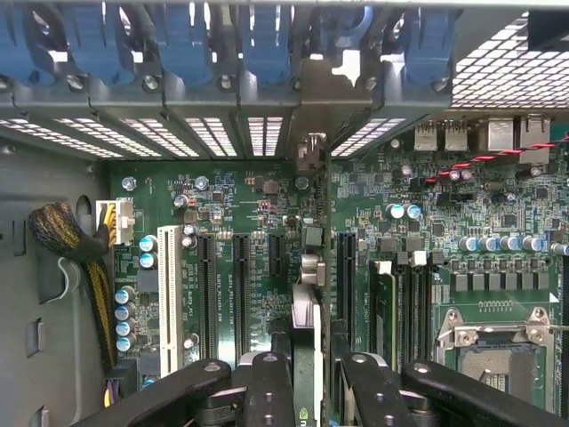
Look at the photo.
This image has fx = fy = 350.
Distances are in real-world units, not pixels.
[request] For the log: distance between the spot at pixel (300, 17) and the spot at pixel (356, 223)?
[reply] About 14.0 cm.
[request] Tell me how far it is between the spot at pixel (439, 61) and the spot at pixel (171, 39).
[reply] About 6.6 cm.
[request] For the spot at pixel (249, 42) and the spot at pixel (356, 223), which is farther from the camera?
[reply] The spot at pixel (356, 223).
